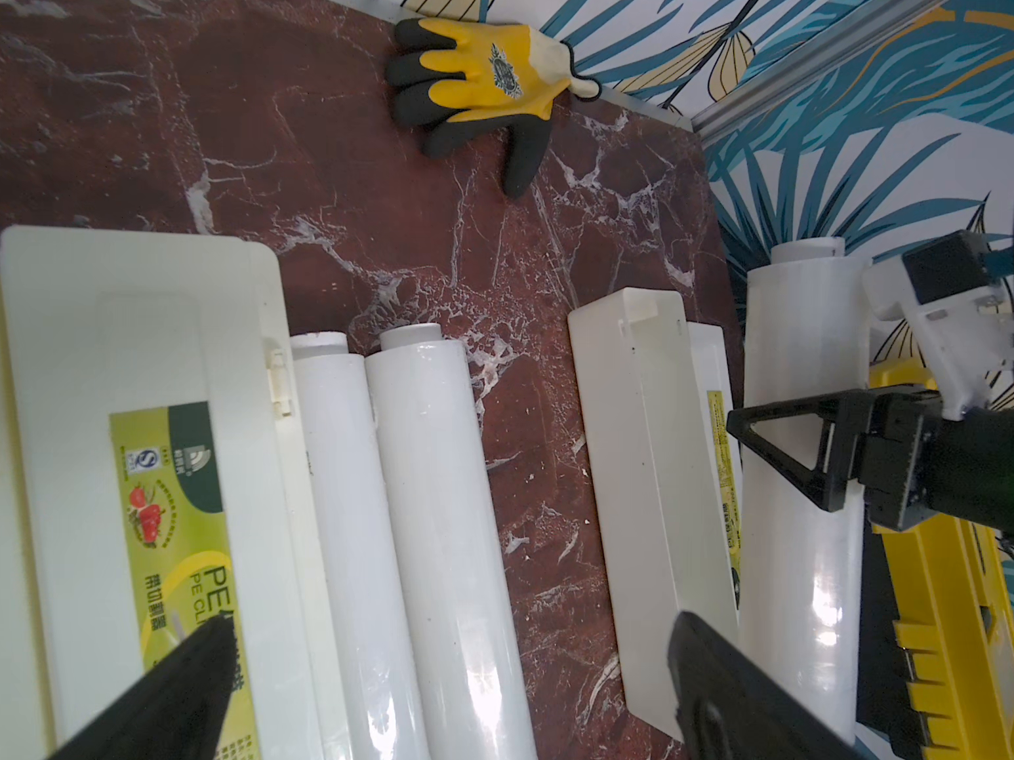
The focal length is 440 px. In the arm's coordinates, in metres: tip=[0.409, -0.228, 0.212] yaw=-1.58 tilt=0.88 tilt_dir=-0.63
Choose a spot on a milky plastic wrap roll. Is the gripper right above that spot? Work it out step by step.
Milky plastic wrap roll: pixel (480, 732)
Spot straight below the gripper: (301, 562)
Gap right in the picture ≈ 0.115 m
Gap up in the picture ≈ -0.099 m
Picture right, in the arm's axes = (cos(yaw), sin(yaw)) = (cos(-1.58), sin(-1.58)) = (-0.009, -1.000)
Picture up, in the arm's axes = (-sin(yaw), cos(yaw)) = (1.000, -0.009)
Move = gap right × picture right + gap up × picture up = 0.115 × (-0.009, -1.000) + (-0.099) × (1.000, -0.009) = (-0.100, -0.114) m
Target = tip + move = (0.409, -0.228) + (-0.100, -0.114) = (0.309, -0.342) m
Length of the move = √((-0.100)² + (-0.114)²) = 0.152 m
Lined up (within 0.02 m)? 0.152 ≥ 0.02, so no
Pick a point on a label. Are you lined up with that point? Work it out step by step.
Label: pixel (174, 527)
Spot straight below the gripper: (301, 562)
Gap right in the picture ≈ -0.047 m
Gap up in the picture ≈ 0.017 m
Picture right, in the arm's axes = (cos(yaw), sin(yaw)) = (cos(-1.58), sin(-1.58)) = (-0.009, -1.000)
Picture up, in the arm's axes = (-sin(yaw), cos(yaw)) = (1.000, -0.009)
Move = gap right × picture right + gap up × picture up = -0.047 × (-0.009, -1.000) + 0.017 × (1.000, -0.009) = (0.017, 0.047) m
Target = tip + move = (0.409, -0.228) + (0.017, 0.047) = (0.426, -0.181) m
Length of the move = √(0.017² + 0.047²) = 0.050 m
Lined up (within 0.02 m)? 0.050 ≥ 0.02, so no
